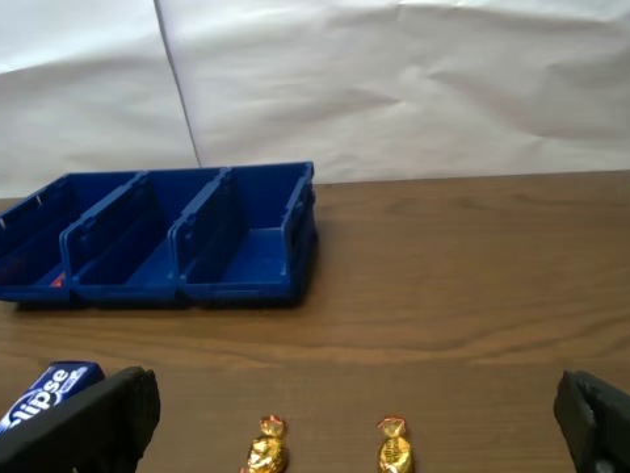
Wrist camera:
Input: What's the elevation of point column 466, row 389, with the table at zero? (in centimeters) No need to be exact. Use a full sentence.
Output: Point column 466, row 389 is 0cm above the table.
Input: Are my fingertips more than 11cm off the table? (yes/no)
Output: yes
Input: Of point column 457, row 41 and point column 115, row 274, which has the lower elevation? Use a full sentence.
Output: Of point column 457, row 41 and point column 115, row 274, point column 115, row 274 is lower.
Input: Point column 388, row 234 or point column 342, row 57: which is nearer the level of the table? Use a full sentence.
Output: Of point column 388, row 234 and point column 342, row 57, point column 388, row 234 is lower.
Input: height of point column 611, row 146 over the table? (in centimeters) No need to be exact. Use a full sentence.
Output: Relative to the table, the height of point column 611, row 146 is 4cm.
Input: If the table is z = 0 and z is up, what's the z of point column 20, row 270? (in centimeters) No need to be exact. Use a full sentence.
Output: Relative to the table, the height of point column 20, row 270 is 3cm.
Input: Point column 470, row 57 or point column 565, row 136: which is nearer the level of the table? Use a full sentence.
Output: Of point column 470, row 57 and point column 565, row 136, point column 565, row 136 is lower.
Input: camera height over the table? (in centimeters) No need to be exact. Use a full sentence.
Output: The camera is 25cm above the table.
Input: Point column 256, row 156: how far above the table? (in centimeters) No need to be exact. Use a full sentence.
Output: Relative to the table, the height of point column 256, row 156 is 5cm.
